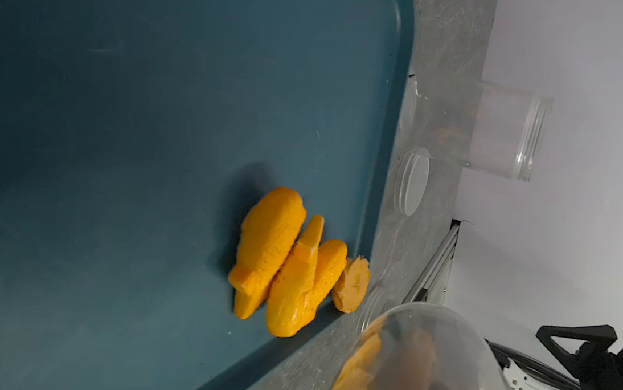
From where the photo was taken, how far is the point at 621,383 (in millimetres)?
279

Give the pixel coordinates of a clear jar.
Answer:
(408, 386)

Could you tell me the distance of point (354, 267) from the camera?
27.6 centimetres

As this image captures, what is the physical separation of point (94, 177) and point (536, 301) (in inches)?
31.76

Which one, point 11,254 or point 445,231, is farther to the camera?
point 445,231

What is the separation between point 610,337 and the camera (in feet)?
0.96

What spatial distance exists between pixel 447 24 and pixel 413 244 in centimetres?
23.5

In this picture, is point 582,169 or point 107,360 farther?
point 582,169

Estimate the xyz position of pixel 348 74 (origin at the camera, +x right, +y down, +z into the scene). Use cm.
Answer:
(2.4, -6.4, 23.4)

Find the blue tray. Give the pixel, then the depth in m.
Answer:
[35, 148], 0.116 m

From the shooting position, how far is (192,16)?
0.475 feet

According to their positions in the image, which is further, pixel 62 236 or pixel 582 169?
pixel 582 169

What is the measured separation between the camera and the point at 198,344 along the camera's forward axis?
0.18 m

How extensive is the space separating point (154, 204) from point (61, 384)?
0.06 meters

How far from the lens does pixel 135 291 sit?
0.15 meters

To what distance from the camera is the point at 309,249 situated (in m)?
0.20

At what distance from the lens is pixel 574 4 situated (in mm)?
532

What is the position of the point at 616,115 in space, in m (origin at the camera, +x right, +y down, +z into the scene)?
(0.485, -0.125, 0.536)

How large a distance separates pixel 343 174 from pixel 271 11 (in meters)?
0.11
